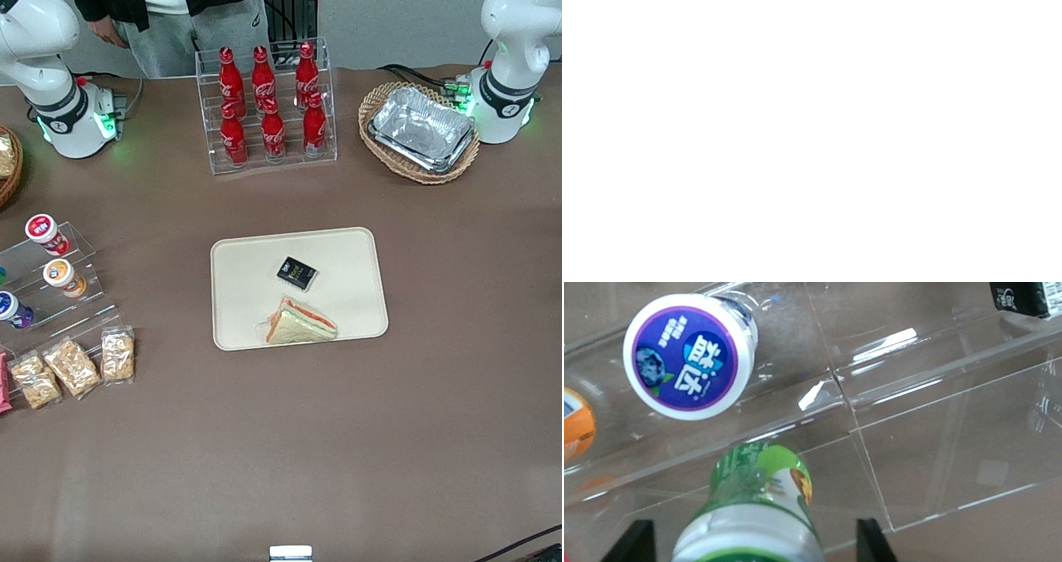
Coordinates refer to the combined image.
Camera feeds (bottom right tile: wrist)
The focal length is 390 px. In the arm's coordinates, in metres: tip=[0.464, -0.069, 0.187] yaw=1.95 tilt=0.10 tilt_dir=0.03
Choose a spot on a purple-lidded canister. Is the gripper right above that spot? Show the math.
Purple-lidded canister: at (690, 355)
Where the gripper would land: (758, 527)
Error right in the picture ≈ -0.029 m
Error up in the picture ≈ 0.065 m
Picture right, in the arm's axes = (cos(yaw), sin(yaw)) = (cos(1.95), sin(1.95)) = (-0.370, 0.929)
Picture up, in the arm's axes = (-sin(yaw), cos(yaw)) = (-0.929, -0.370)
Move = error right × picture right + error up × picture up = -0.029 × (-0.370, 0.929) + 0.065 × (-0.929, -0.370) = (-0.050, -0.051) m
Goal = tip + move = (0.464, -0.069) + (-0.050, -0.051) = (0.414, -0.120) m
Distance to move = √((-0.050)² + (-0.051)²) = 0.071 m
Lined up (within 0.02 m)? 0.071 ≥ 0.02, so no
